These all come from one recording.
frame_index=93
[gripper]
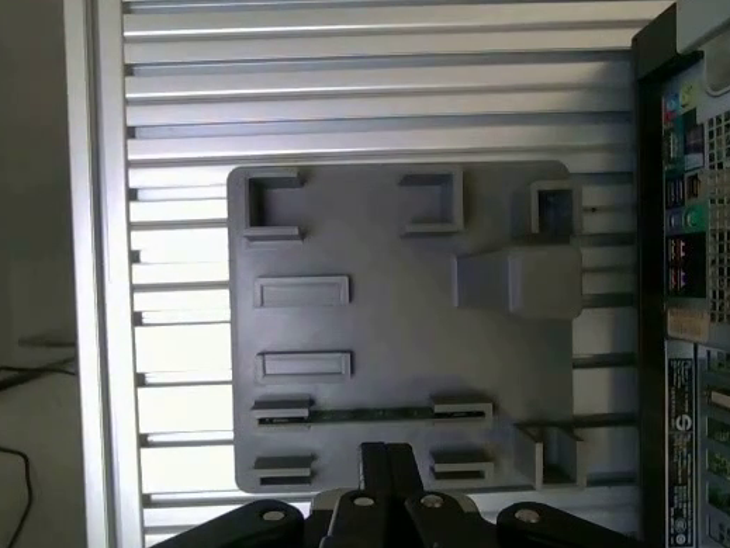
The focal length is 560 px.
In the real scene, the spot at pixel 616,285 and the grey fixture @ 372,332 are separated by 16.4 cm, point to point.
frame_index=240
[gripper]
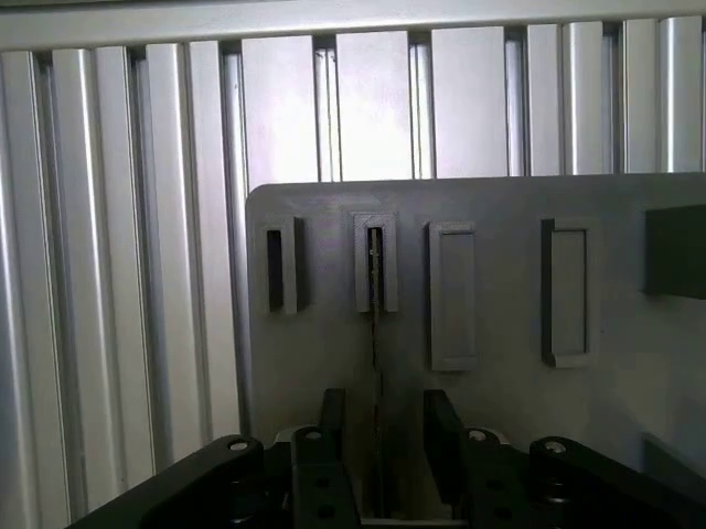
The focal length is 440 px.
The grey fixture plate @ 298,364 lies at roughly 17.9 cm from the camera.
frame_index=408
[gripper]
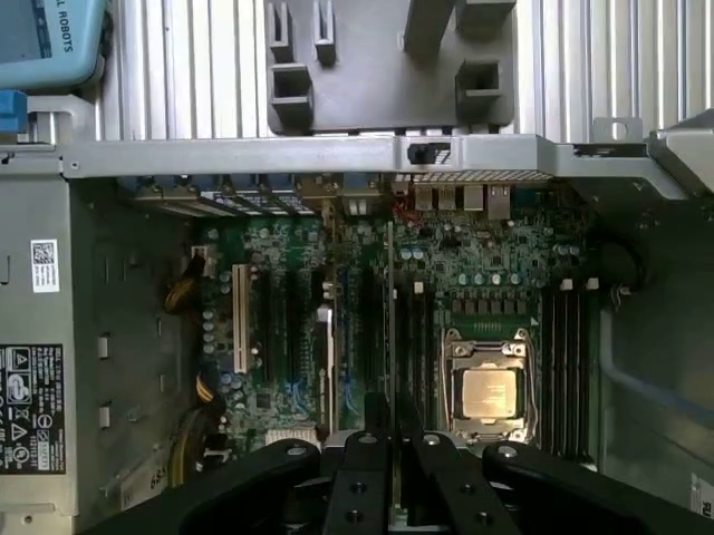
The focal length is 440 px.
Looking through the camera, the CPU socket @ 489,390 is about 34.9 cm away.
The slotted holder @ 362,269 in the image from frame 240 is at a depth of 15.7 cm.
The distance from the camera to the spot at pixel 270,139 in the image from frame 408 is 20.4 cm.
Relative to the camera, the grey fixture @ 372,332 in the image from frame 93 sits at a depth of 34.9 cm.
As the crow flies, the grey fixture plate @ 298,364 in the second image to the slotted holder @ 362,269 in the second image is 5.2 cm.
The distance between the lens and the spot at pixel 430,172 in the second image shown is 18.3 cm.
